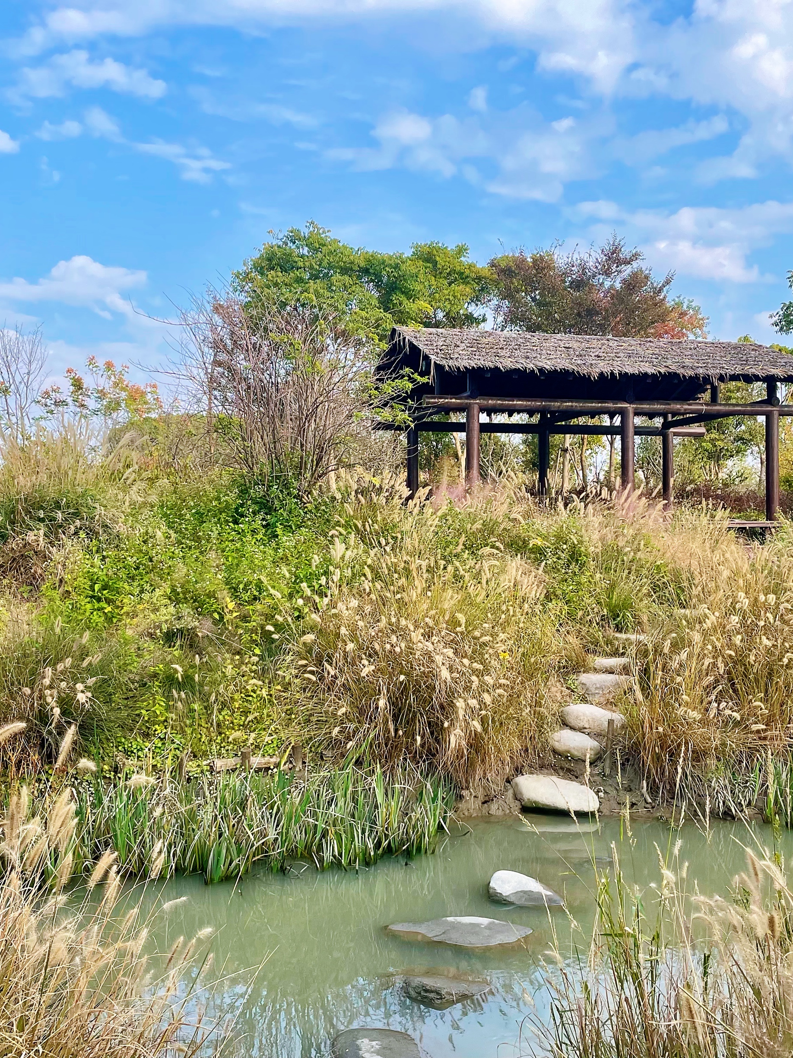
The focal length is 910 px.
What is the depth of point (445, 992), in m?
3.21
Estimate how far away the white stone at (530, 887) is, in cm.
408.6
